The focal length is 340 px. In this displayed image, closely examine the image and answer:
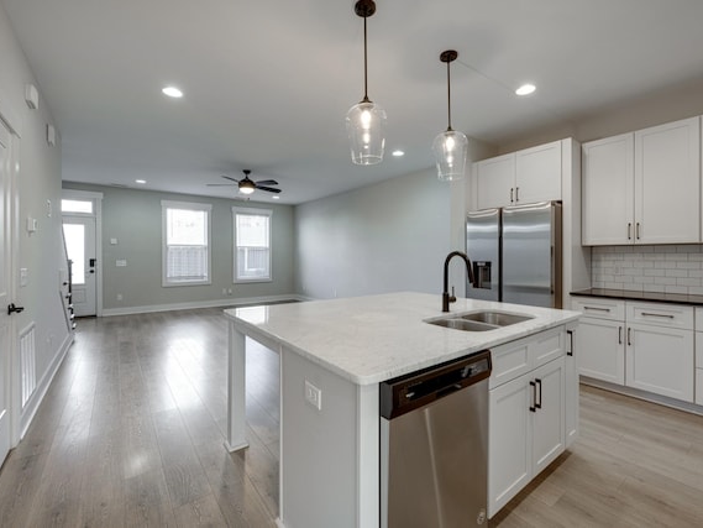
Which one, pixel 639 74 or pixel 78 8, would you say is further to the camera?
pixel 639 74

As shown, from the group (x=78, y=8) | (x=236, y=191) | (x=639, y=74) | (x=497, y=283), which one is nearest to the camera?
(x=78, y=8)

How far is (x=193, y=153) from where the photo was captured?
471cm

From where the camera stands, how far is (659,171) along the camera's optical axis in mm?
2963

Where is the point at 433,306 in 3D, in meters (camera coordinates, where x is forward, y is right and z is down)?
(2.40, 0.58, 0.30)

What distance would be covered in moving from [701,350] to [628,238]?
1.06m

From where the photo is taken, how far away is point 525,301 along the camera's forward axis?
3431mm

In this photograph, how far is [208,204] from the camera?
787cm

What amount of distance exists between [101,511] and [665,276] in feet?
15.1

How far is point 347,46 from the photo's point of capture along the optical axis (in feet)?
7.58

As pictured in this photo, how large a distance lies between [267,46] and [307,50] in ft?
0.89

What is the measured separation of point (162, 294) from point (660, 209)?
8.27 meters

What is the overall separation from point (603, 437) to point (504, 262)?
173 cm

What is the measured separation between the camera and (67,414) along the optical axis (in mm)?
2637

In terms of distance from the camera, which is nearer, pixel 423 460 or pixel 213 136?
pixel 423 460

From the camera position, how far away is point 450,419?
127 centimetres

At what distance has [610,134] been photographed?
3.43m

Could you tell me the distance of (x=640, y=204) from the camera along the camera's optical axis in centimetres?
308

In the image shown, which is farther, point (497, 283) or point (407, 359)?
point (497, 283)

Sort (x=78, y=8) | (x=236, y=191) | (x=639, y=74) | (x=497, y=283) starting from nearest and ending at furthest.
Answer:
(x=78, y=8) → (x=639, y=74) → (x=497, y=283) → (x=236, y=191)

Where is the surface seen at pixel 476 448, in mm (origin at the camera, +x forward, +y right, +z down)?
(1398, 513, 758)

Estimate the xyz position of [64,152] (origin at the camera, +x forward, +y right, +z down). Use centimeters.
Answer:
(469, -401, -155)

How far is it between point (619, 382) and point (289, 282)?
7540 mm
